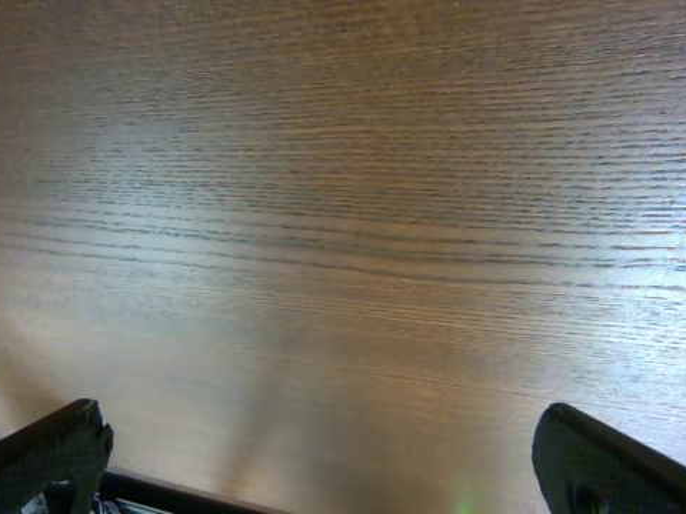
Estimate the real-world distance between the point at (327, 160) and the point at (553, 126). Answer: 7.8 centimeters.
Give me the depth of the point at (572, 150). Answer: 15.3 centimeters.
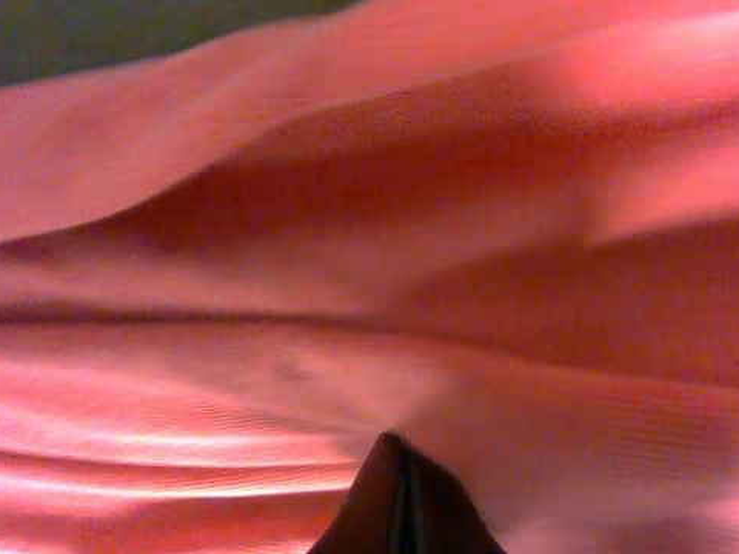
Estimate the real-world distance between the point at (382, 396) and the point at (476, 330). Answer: 2.2 centimeters.
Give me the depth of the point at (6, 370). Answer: 11.7 centimeters.
